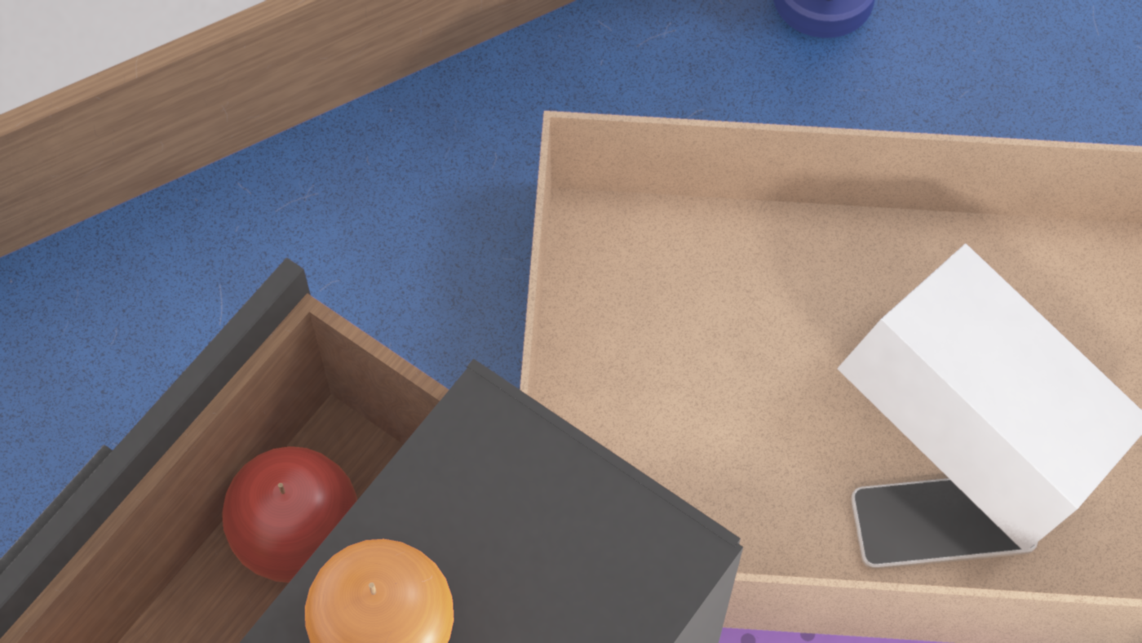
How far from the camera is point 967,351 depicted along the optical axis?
58.86 inches

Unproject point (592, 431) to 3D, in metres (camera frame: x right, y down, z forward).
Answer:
(0.018, 0.092, 1.597)

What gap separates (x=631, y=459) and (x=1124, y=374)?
428 millimetres

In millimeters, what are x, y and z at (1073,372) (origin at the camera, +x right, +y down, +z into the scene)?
(402, 41, 1525)

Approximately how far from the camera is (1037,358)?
151.9 centimetres

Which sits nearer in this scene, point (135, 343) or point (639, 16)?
point (135, 343)

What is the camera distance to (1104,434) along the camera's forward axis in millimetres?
1500

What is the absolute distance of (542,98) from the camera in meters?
1.745

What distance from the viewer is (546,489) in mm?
946

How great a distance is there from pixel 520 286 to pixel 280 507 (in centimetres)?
66.2

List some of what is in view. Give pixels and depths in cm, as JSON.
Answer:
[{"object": "phone", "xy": [924, 525], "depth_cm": 155.2}]

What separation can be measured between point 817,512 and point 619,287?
0.262 meters

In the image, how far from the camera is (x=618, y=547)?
3.061 feet

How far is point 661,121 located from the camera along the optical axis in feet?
5.228

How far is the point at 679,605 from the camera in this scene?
920 millimetres

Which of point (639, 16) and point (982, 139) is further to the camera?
point (639, 16)

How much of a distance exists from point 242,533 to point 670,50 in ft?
2.858

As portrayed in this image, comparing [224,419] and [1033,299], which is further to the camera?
[1033,299]
